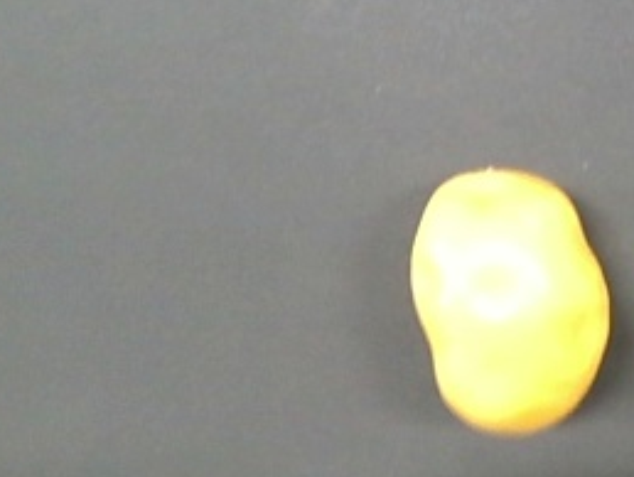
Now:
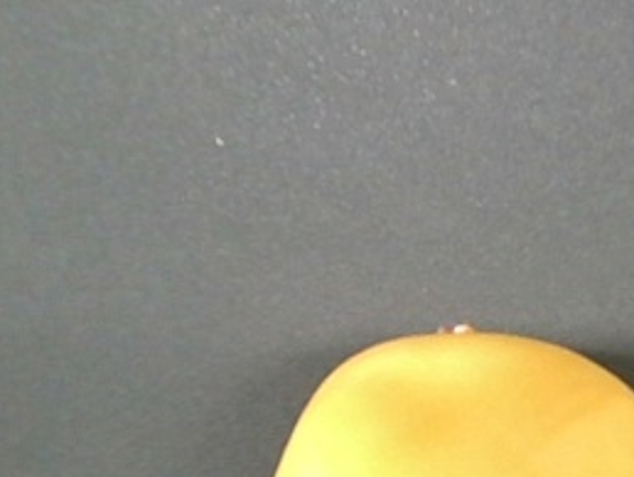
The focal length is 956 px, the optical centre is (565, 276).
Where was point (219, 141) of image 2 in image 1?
[379, 90]
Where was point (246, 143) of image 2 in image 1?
[392, 91]
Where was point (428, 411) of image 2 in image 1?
[483, 203]
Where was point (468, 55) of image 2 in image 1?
[493, 48]
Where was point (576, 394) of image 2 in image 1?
[544, 196]
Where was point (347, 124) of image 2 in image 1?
[438, 81]
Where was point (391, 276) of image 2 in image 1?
[460, 151]
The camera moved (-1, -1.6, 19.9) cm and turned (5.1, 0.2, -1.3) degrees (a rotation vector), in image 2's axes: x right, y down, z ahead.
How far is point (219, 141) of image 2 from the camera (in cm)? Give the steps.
Match in image 1: (379, 90)
Lens distortion: small
Without the rotation = (379, 90) rotated by (-5.1, -0.2, 1.3) degrees = (381, 173)
Disparity in x = 381 − 219 = 162 px
Pixels from centre = 381 − 565 = -184 px
Depth = (focal length × move right − pixels from centre × move ahead) ÷ disparity = (956 × (-1) − (-184) × 19.9) ÷ 162 = (-956 − (-3661.6)) ÷ 162 = 2705.6 ÷ 162 = 16.7 cm
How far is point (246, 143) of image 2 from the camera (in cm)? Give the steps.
Match in image 1: (392, 91)
Lens distortion: small
Without the rotation = (392, 91) rotated by (-5.1, -0.2, 1.3) degrees = (394, 174)
Disparity in x = 394 − 246 = 148 px
Pixels from centre = 394 − 565 = -171 px
Depth = (focal length × move right − pixels from centre × move ahead) ÷ disparity = (956 × (-1) − (-171) × 19.9) ÷ 148 = (-956 − (-3402.9)) ÷ 148 = 2446.9 ÷ 148 = 16.5 cm
